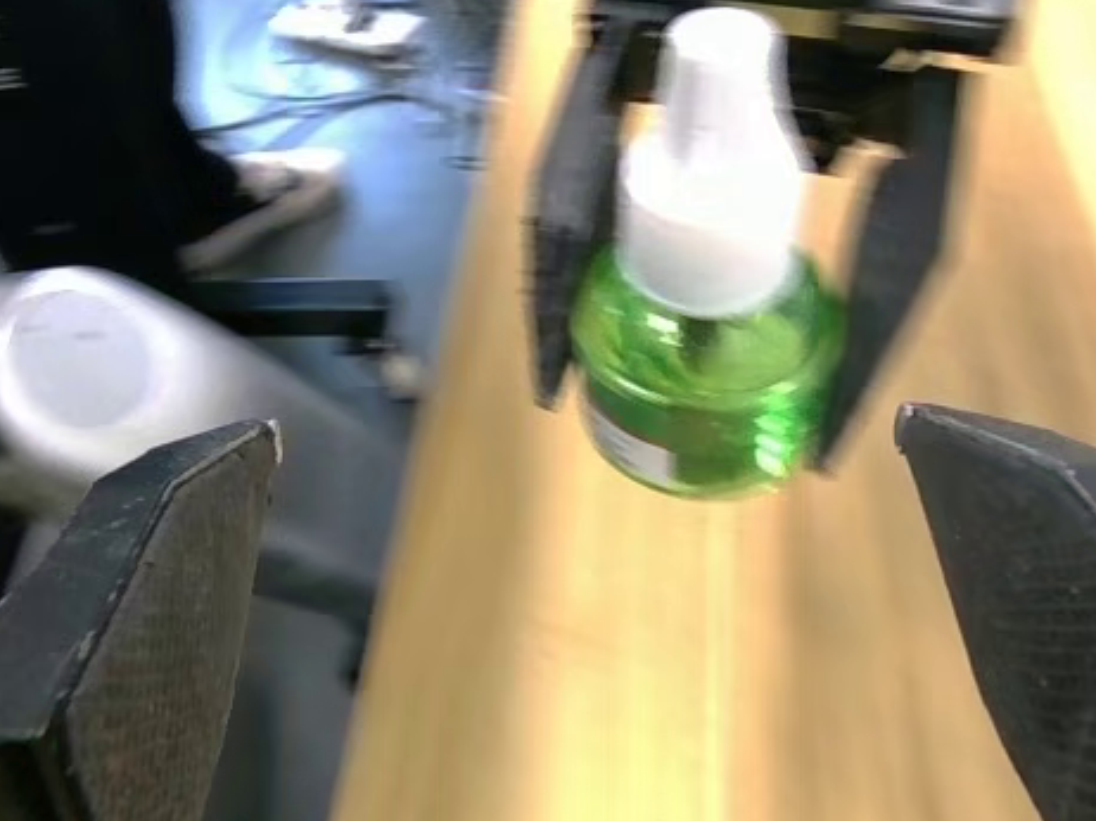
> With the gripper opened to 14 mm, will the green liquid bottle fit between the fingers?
No
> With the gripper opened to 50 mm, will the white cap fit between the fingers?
Yes
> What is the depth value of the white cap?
Approximately 118 mm
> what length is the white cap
Approximately 41 mm
